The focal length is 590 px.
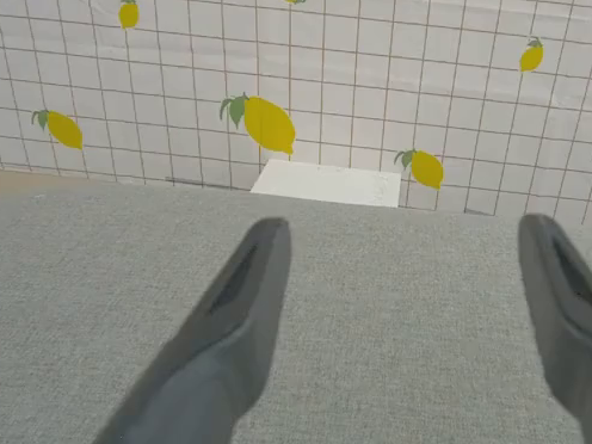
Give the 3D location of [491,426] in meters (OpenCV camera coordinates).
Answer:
(0.086, 0.090, 0.253)

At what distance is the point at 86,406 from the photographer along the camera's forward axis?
0.913 feet

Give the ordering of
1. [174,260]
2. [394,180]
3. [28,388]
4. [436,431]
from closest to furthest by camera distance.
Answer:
[436,431], [28,388], [174,260], [394,180]

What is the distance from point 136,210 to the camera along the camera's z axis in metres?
0.44

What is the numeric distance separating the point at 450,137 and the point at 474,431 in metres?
0.70

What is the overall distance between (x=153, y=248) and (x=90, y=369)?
0.351 feet

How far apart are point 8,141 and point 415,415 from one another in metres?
0.99

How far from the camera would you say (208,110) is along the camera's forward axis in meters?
0.96

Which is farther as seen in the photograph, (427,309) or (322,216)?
(322,216)

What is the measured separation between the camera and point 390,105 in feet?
2.92

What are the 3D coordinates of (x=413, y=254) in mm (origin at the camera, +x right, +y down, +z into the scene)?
(75, 21, 372)

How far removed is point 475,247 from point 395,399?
146 mm

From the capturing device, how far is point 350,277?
35.2 centimetres

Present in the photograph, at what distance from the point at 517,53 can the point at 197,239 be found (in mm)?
616

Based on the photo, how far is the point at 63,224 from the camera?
42.4 centimetres

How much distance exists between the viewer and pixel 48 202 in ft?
1.50

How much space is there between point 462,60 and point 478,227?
0.51 m

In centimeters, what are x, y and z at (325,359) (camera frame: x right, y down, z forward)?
(1.5, 6.7, 29.3)

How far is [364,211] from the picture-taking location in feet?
1.40

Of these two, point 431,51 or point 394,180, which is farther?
point 394,180

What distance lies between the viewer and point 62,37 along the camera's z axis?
93.8cm

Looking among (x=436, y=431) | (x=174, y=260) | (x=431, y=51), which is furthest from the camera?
(x=431, y=51)

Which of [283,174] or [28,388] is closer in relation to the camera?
[28,388]
